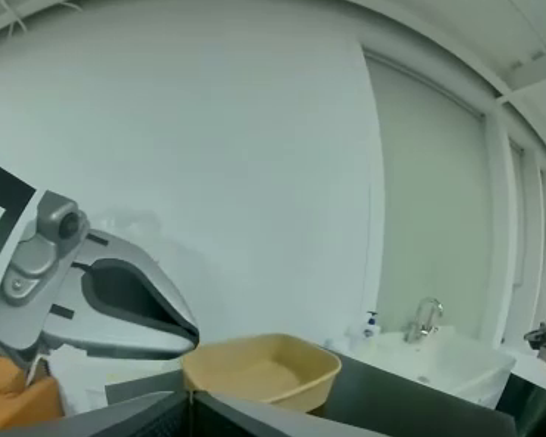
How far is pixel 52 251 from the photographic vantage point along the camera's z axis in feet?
0.27

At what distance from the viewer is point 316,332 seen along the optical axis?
938 mm

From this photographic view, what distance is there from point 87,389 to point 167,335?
27.52 inches

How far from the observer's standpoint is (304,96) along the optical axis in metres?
1.07

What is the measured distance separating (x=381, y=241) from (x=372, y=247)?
62 mm

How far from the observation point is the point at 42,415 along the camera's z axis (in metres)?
0.36

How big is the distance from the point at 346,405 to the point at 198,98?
108.5 cm

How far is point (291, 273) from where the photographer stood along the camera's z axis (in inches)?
36.73

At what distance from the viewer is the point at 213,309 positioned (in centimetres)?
80.8

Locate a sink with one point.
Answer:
(452,360)

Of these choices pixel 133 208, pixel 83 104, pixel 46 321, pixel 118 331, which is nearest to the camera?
pixel 46 321

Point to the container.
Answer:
(264, 369)

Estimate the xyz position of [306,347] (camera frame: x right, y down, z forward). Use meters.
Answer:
(0.051, 0.159, 0.263)

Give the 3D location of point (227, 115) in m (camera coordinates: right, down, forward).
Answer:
(-0.167, -0.436, 0.942)

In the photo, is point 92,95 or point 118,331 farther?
point 92,95

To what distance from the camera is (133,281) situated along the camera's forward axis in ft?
0.45

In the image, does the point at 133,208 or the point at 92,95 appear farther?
the point at 92,95

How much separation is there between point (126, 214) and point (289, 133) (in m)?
0.74

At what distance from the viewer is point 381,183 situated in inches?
44.60
